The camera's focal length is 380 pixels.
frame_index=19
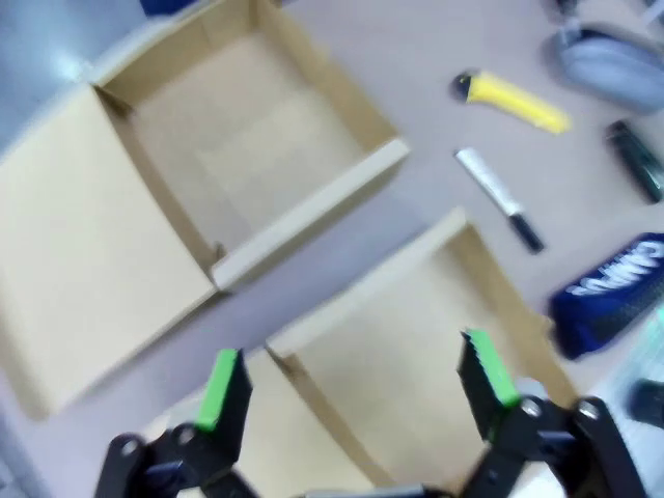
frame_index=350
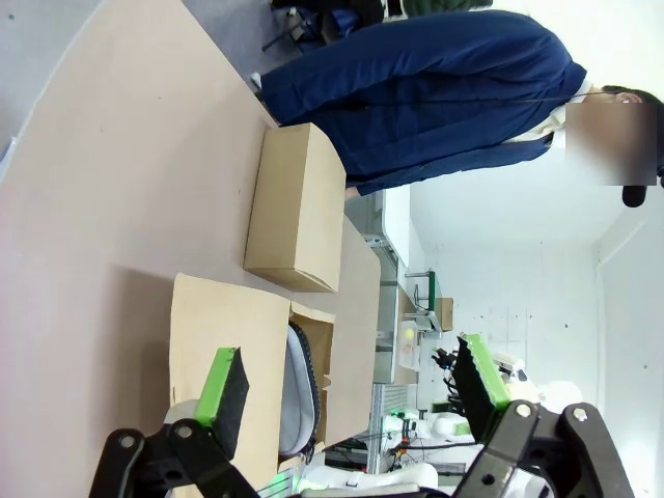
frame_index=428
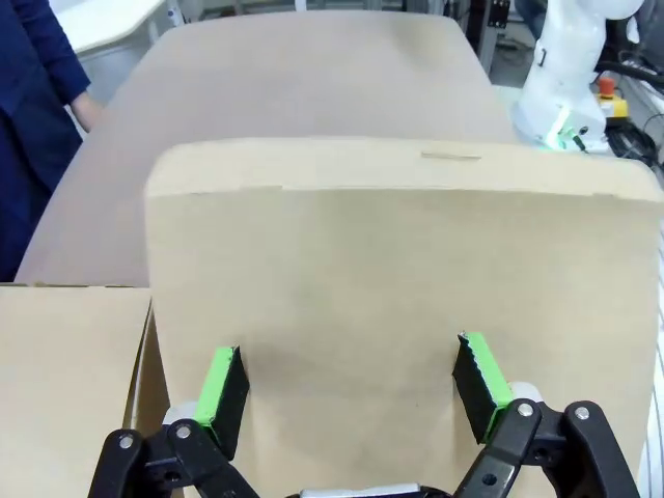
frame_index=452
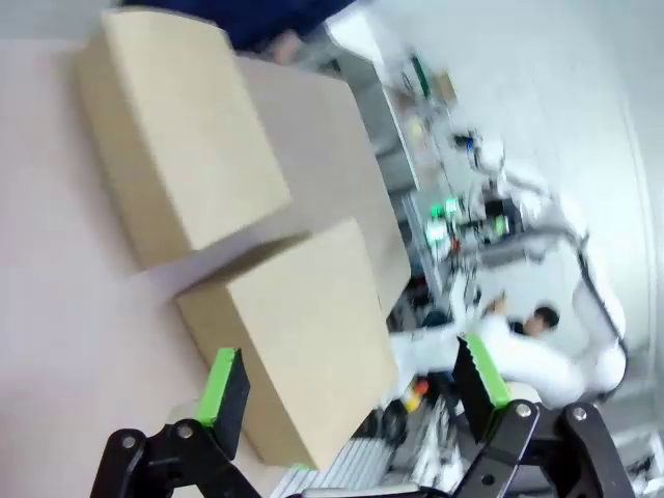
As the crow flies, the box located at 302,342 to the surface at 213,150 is 9 inches.
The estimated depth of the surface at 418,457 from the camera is 40 inches.
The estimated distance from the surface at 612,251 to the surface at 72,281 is 147 inches.
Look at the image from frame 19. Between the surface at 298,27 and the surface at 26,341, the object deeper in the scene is the surface at 298,27.
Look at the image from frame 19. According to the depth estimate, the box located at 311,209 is 11 inches from the camera.
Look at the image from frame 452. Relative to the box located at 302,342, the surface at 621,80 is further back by 74 inches.
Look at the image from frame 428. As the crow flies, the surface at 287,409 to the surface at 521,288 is 4 inches.
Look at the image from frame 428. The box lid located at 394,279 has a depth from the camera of 5 inches.
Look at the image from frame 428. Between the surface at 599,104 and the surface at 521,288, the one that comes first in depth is the surface at 521,288.
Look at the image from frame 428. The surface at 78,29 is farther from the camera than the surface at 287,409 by 28 inches.
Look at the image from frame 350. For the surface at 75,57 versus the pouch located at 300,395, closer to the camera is the surface at 75,57.
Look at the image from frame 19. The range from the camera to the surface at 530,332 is 12 inches.
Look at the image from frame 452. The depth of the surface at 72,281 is 11 inches.
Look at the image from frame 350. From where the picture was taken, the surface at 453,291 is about 143 inches away.
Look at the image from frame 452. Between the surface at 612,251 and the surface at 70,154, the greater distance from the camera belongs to the surface at 612,251.
